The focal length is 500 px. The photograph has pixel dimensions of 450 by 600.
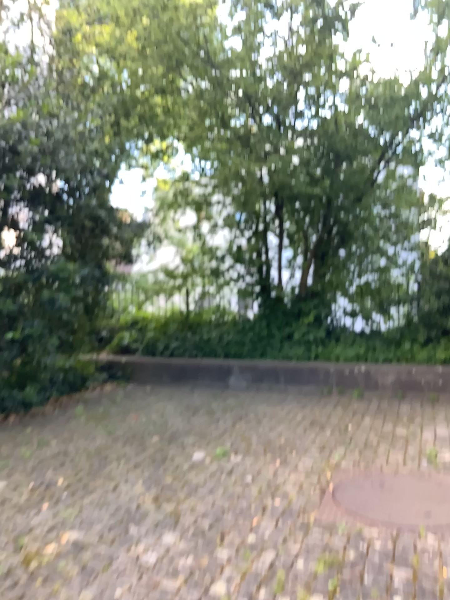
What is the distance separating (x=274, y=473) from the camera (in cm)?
339

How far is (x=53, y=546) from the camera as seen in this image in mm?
2449

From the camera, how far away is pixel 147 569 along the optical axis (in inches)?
88.0

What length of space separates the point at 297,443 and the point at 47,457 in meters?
1.90

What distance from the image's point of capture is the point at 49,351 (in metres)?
4.55

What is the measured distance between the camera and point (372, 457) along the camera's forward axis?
3.69m

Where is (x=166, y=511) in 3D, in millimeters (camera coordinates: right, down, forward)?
(-323, 1220, 2826)

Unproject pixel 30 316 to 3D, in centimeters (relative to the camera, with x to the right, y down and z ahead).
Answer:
(-175, 21, 455)

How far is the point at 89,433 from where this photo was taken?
4.19 m

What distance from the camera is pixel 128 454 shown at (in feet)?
12.2

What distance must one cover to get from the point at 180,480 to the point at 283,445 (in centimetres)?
101

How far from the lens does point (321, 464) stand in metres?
3.56

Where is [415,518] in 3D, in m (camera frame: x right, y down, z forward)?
(1.03, 1.21, 2.72)

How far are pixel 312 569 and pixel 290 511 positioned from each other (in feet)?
1.99

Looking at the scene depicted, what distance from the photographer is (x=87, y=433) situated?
4191 millimetres
